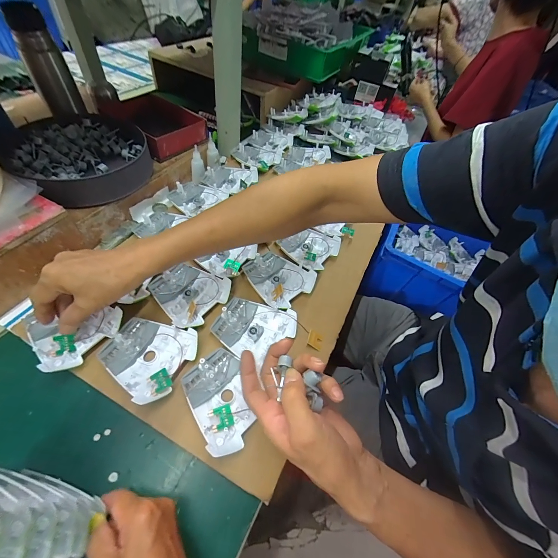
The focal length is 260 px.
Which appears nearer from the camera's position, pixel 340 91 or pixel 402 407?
pixel 402 407

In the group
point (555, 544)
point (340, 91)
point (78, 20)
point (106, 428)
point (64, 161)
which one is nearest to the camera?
point (555, 544)

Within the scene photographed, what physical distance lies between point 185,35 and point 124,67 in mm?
280

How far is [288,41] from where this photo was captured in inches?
29.13

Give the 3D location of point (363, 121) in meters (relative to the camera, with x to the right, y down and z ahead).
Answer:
(0.280, -0.521, 0.872)

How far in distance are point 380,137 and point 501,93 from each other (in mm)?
355

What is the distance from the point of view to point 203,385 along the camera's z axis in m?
0.338

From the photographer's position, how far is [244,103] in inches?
31.66

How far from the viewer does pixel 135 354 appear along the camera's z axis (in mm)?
349

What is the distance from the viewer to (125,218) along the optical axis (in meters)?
0.483

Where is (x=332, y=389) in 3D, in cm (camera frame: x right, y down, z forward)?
(5.4, 11.1, 26.6)

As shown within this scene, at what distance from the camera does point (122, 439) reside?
30.9 centimetres

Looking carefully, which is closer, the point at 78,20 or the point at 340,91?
the point at 78,20

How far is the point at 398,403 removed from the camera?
1.427ft

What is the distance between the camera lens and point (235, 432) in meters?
0.308

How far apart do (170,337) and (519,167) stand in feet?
1.368

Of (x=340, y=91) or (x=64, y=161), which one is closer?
(x=64, y=161)

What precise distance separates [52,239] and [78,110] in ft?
0.984

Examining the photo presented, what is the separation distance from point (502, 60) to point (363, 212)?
79.3 centimetres

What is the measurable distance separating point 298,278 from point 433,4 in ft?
6.552

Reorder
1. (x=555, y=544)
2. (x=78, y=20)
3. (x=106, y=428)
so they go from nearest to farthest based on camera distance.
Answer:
1. (x=555, y=544)
2. (x=106, y=428)
3. (x=78, y=20)

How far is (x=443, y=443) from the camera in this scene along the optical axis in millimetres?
352

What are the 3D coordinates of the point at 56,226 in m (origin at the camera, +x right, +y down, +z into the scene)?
(-0.320, -0.076, 0.381)
